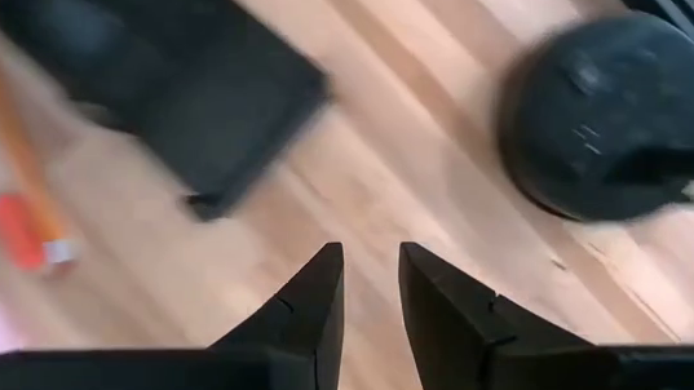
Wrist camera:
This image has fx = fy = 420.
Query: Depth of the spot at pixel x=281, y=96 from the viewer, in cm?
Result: 26.3
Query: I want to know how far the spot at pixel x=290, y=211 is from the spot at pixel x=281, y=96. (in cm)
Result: 7.3
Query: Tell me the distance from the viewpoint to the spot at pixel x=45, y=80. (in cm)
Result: 25.9
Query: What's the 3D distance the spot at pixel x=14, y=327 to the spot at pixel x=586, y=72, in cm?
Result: 38.5
